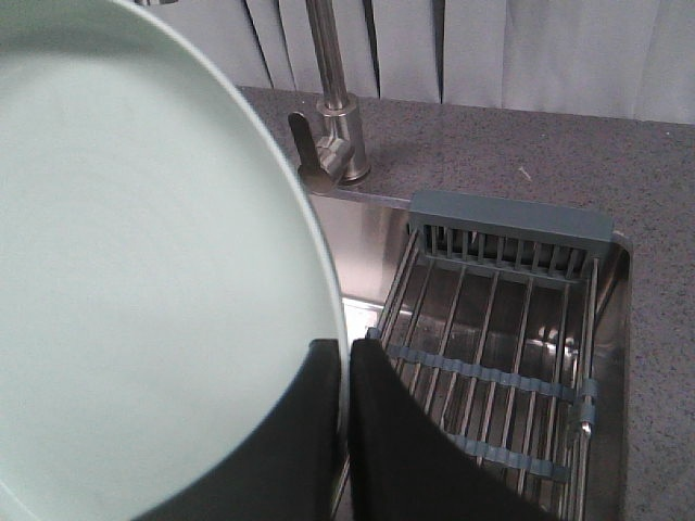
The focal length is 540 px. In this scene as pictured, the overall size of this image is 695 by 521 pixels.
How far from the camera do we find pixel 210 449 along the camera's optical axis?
15.7 centimetres

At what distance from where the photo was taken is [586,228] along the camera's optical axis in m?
0.504

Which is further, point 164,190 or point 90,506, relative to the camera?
point 90,506

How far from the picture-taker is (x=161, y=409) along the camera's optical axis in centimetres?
16.1

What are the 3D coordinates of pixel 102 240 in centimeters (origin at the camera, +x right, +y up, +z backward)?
(-7.2, 0.2, -15.9)

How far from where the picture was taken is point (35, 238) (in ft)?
0.535

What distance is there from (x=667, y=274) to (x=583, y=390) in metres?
0.134

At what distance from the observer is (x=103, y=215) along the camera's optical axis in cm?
15.8

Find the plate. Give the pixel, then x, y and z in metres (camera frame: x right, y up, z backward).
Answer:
(142,272), at (-0.060, -0.008, -0.157)

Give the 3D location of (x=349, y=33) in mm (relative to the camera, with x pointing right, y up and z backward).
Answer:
(0, 255, -642)

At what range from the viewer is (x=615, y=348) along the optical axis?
0.441 metres

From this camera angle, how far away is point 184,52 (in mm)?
132

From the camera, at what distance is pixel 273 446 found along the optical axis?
2.96 inches

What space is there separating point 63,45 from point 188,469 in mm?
126

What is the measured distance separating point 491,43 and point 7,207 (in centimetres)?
54.0

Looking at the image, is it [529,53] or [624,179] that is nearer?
[624,179]

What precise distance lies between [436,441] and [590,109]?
618mm

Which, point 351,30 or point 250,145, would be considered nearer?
point 250,145
